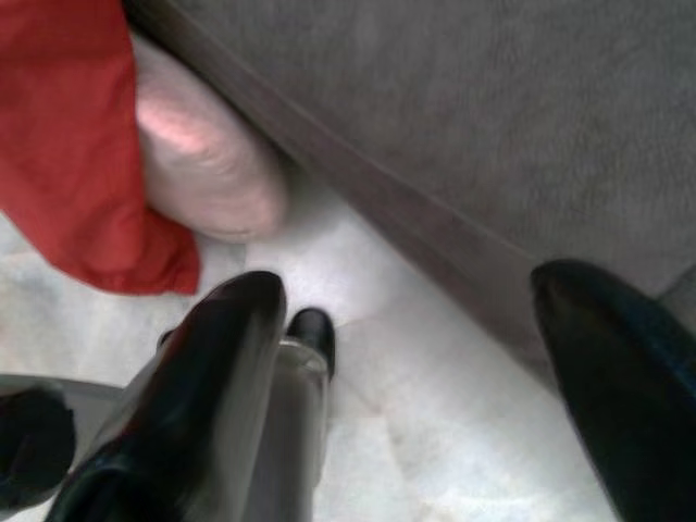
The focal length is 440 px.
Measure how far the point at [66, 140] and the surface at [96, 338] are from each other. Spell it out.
Fifty-two centimetres
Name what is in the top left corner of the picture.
A piece of red cloth
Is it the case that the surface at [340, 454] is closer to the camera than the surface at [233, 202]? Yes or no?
No
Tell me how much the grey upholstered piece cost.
I can't tell its price from the photo.
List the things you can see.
I can see a red cloth, a rounded pinkish object, a grey fabric-covered surface, a pale floor and black gripper fingers with some grey metallic parts.
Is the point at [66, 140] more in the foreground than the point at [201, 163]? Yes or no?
Yes
